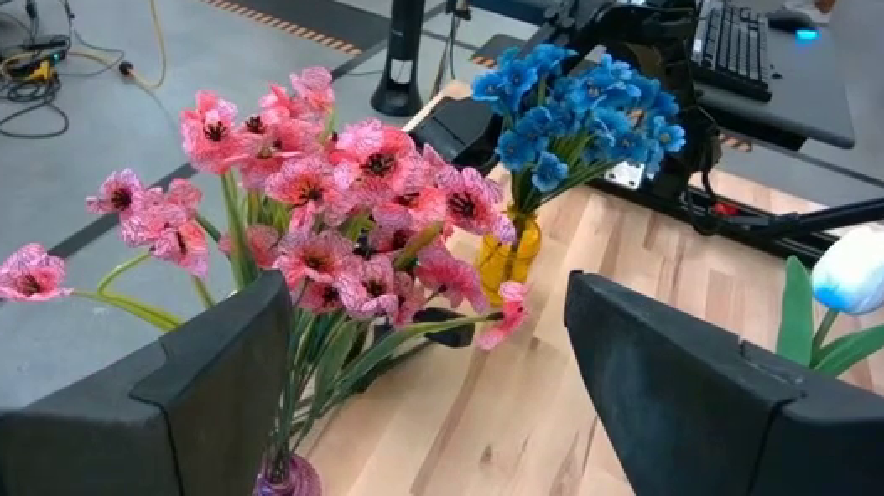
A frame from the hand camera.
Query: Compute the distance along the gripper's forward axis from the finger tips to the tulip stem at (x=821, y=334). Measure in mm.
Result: 161 mm
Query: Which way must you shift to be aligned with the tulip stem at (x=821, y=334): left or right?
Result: Right
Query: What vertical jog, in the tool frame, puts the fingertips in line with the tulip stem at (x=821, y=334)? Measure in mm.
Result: 118 mm down
